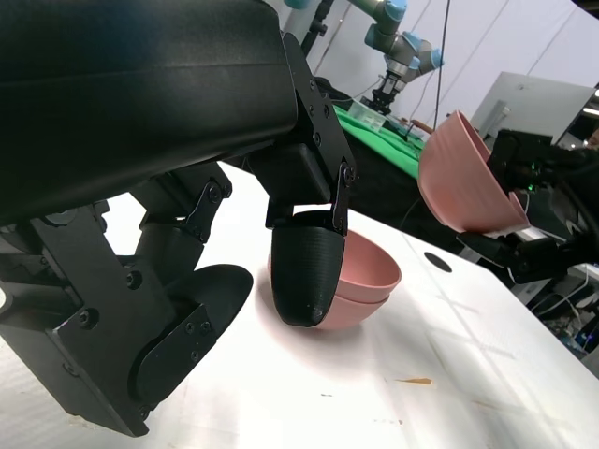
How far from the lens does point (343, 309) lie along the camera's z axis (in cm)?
29.3

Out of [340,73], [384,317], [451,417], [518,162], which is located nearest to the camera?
[518,162]

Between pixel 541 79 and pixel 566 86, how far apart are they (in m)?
0.156

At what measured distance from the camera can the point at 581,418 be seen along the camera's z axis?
0.427 metres

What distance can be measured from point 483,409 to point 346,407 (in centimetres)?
16.5

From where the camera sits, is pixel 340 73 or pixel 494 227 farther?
pixel 340 73

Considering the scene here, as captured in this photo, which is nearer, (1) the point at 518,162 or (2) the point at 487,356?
(1) the point at 518,162

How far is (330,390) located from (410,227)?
88.8 cm

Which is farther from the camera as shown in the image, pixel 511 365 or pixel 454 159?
pixel 511 365

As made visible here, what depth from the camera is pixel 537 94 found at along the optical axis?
59.25 inches

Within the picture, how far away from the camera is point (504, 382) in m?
0.413

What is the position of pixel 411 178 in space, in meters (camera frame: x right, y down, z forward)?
(0.299, -0.130, 1.040)

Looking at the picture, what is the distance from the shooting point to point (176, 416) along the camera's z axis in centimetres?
20.6

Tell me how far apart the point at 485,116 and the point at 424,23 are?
683 mm

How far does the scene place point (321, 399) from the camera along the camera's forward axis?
26.6 centimetres

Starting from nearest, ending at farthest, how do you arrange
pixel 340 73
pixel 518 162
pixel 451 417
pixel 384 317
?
pixel 518 162
pixel 451 417
pixel 384 317
pixel 340 73

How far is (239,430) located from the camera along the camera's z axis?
21.6 cm

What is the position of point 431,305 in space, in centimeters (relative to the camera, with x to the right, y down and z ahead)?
(17.2, 11.0, 50.1)

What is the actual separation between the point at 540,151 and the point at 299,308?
0.789ft

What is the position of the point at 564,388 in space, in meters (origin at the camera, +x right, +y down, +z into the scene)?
(0.335, 0.212, 0.473)

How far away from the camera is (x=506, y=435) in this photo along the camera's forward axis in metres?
0.333

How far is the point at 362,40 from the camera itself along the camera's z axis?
76.60 inches

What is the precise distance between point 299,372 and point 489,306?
44.5 centimetres
